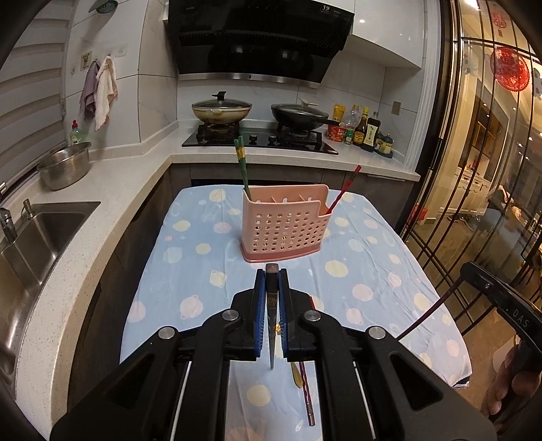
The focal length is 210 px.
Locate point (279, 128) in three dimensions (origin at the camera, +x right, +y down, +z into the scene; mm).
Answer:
(49, -533, 1138)

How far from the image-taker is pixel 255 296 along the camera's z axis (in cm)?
9.0

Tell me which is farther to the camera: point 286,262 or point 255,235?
point 286,262

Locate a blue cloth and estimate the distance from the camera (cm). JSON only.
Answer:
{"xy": [190, 257], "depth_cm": 41.8}

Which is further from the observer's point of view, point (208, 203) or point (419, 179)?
point (419, 179)

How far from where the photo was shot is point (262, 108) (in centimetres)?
123.7

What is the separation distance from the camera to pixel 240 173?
881 mm

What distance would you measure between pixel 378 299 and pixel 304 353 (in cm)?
40.3

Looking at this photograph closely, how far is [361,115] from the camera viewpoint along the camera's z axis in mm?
1212

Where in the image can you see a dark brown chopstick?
(271, 315)

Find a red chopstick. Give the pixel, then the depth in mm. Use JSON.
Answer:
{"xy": [344, 189], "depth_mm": 428}

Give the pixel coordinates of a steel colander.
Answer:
(64, 165)

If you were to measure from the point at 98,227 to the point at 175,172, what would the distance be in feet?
1.681

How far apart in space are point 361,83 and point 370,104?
17.9 centimetres

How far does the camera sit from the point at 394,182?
40.00 inches

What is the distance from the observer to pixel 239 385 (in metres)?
0.228

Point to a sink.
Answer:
(37, 233)

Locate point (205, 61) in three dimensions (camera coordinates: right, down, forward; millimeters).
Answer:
(-386, -917, 909)

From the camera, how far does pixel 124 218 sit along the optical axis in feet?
1.381

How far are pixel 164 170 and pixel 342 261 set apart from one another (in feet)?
2.250

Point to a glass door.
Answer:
[480,169]

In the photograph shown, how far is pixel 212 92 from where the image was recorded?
44.16 inches

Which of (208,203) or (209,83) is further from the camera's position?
(209,83)
